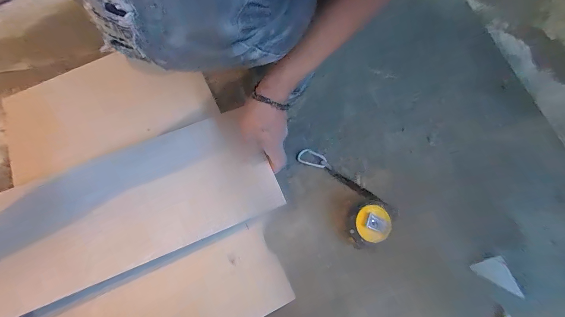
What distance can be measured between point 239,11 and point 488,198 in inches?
19.04

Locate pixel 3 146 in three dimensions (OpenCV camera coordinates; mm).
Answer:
(-552, -25, 518)

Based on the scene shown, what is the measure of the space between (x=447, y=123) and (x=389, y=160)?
0.445ft

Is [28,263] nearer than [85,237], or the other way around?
[28,263]

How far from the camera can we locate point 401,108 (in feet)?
1.668

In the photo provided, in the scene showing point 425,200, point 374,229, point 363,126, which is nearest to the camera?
point 374,229

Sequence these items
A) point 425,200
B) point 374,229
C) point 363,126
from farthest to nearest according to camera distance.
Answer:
1. point 363,126
2. point 425,200
3. point 374,229

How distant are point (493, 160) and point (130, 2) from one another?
1.805 ft

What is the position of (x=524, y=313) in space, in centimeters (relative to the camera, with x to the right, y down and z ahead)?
(35.0, 22.5, 37.9)

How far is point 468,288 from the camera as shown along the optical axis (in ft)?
1.281

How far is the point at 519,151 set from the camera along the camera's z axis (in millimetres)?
453

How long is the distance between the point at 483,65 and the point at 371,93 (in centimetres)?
23.8

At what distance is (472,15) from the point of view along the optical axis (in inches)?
22.78

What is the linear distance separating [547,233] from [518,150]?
138 millimetres

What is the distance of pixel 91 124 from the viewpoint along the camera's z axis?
52.2cm

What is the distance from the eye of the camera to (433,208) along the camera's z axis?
0.434 m

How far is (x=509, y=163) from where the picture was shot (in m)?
0.448

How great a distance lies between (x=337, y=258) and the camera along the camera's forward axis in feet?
1.374

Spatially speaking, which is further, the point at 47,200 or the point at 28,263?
the point at 47,200

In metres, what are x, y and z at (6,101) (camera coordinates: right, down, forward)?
(-0.565, -0.118, 0.536)

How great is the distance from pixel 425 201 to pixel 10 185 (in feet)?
2.456

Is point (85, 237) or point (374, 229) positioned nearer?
point (374, 229)

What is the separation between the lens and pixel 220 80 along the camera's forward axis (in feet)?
1.749
